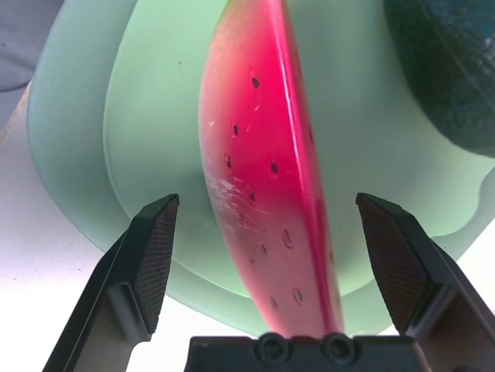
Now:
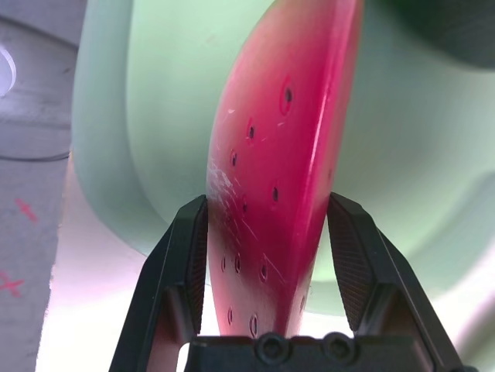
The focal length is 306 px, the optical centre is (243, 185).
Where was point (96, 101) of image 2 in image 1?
[76, 48]
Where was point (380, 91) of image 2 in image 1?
[373, 136]
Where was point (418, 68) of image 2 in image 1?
[411, 126]
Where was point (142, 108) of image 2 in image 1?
[130, 74]
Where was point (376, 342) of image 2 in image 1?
on the gripper
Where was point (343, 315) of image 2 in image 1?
hidden
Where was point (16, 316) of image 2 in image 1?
out of view
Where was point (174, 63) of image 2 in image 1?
[181, 39]
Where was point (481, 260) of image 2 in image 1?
hidden
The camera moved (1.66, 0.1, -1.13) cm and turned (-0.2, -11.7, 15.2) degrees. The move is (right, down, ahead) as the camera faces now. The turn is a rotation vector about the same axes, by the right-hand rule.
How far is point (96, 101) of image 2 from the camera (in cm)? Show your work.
Match in image 1: (76, 48)
Lens distortion: small
Corrected for the turn = (76, 48) rotated by (0.2, 11.7, -15.2) degrees = (123, 96)
Shift in x = 123 - 96 = 27 px
Pixels from centre = 123 - 243 = -120 px
Depth = (focal length × move right - pixels from centre × move ahead) / shift = (306 × 1.66 - (-120) × (-1.13)) / 27 = (507.96 - 135.6) / 27 = 372.36 / 27 = 13.8 cm
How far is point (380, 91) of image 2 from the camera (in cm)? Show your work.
Match in image 1: (373, 136)
Lens distortion: small
Corrected for the turn = (373, 136) rotated by (0.2, 11.7, -15.2) degrees = (434, 84)
Shift in x = 434 - 380 = 54 px
Pixels from centre = 434 - 243 = 191 px
Depth = (focal length × move right - pixels from centre × move ahead) / shift = (306 × 1.66 - 191 × (-1.13)) / 54 = (507.96 - (-215.83)) / 54 = 723.79 / 54 = 13.4 cm
